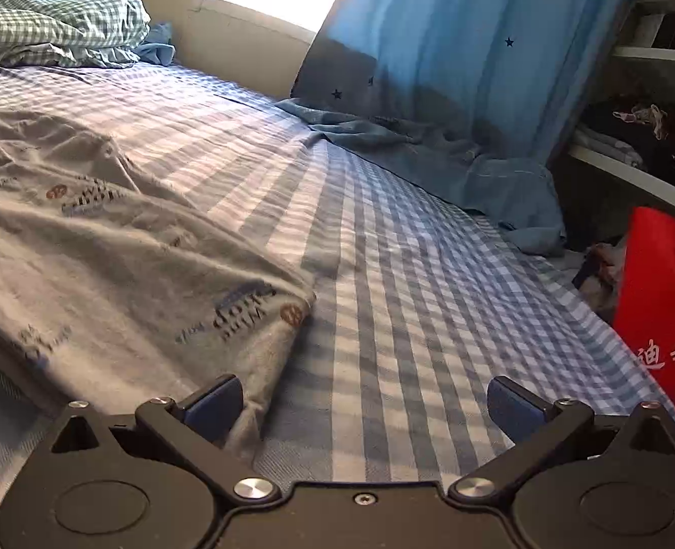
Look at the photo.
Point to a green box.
No green box in view, so I can't say.

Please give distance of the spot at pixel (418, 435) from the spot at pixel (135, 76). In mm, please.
My estimate is 882 millimeters.

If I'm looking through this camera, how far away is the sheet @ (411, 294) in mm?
Somewhere near 348 millimeters.

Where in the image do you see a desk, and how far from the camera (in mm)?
I don't see any desk in this image.

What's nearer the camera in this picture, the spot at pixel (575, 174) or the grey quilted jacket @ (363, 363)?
I'd need a view that shows the grey quilted jacket, and this one doesn't.

